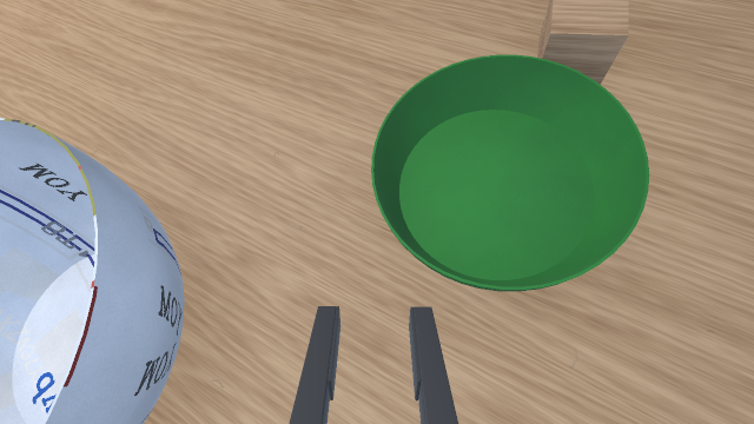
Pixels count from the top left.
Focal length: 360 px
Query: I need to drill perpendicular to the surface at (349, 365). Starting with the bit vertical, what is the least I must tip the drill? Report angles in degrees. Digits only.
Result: 0
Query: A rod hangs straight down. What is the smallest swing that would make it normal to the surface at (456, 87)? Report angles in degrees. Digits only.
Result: 76
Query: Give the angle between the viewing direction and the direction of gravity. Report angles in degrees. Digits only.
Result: 23
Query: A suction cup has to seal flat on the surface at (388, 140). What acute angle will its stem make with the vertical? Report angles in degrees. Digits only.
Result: 80
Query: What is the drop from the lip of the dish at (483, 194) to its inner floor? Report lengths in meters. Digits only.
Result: 0.032
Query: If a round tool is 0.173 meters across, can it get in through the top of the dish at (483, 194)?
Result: no
